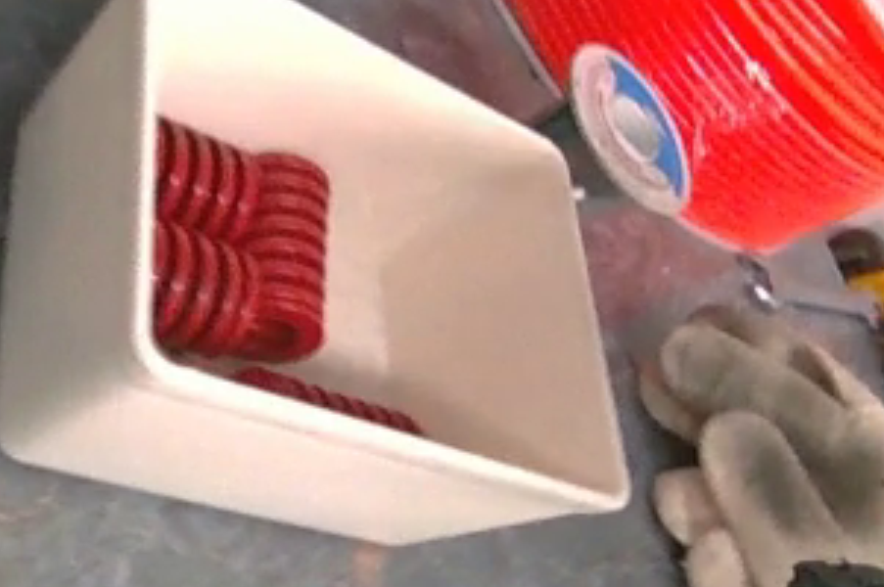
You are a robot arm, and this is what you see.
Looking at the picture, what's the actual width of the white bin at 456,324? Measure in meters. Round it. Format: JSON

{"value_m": 0.15}

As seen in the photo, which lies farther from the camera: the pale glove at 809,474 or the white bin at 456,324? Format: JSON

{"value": "pale glove"}

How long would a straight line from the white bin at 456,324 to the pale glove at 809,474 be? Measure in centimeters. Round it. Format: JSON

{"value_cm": 18}

